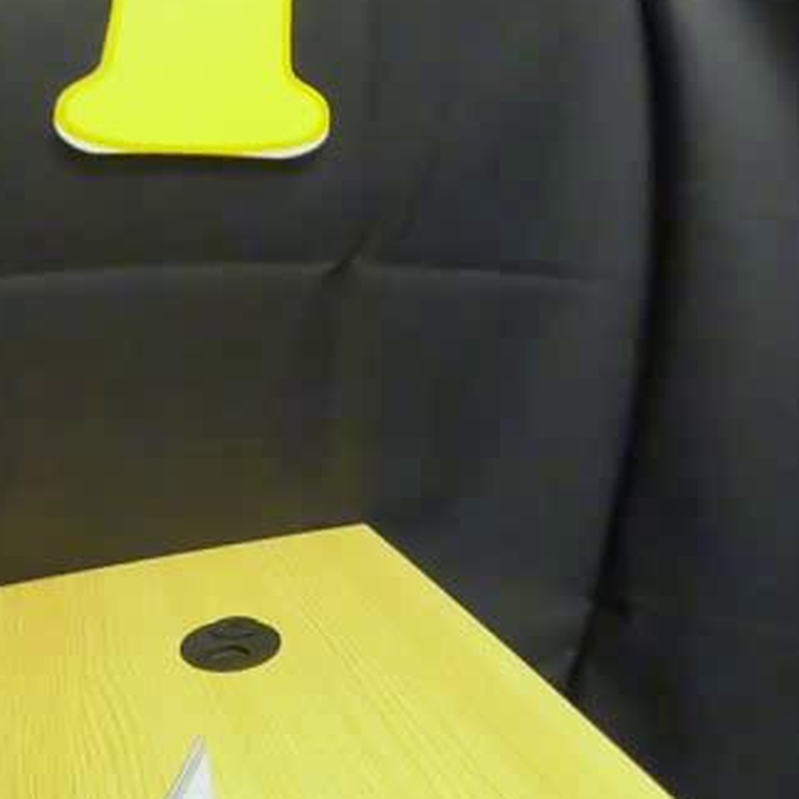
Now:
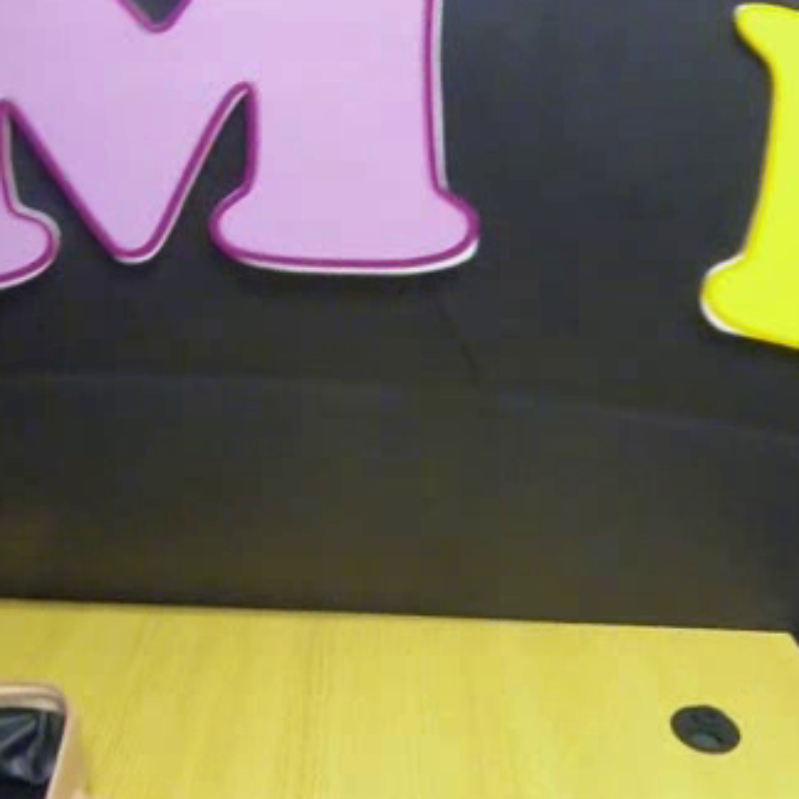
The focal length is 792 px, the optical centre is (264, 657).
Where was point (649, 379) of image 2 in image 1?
[23, 236]
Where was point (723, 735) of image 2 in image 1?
[255, 647]
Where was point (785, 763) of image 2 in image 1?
[349, 664]
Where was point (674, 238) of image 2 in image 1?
[3, 71]
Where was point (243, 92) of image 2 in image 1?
out of view
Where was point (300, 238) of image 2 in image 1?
out of view
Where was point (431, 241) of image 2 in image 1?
out of view
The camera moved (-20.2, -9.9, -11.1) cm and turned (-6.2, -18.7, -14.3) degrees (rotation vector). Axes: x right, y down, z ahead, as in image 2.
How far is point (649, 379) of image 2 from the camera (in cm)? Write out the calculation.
Match in image 1: (23, 236)
Lens distortion: too large to triangulate
Estimated depth ≈ 44.9 cm
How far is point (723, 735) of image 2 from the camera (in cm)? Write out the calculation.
Match in image 1: (255, 647)
Lens distortion: too large to triangulate
Estimated depth ≈ 51.8 cm
